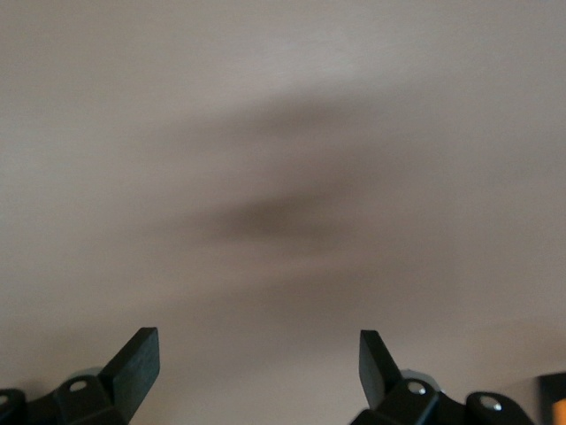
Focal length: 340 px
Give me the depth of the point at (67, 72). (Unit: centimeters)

29.1

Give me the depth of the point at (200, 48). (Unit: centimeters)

28.1

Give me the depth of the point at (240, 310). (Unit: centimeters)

36.2

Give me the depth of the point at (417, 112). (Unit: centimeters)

29.0

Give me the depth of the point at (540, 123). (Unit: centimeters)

28.8

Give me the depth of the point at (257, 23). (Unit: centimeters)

27.3

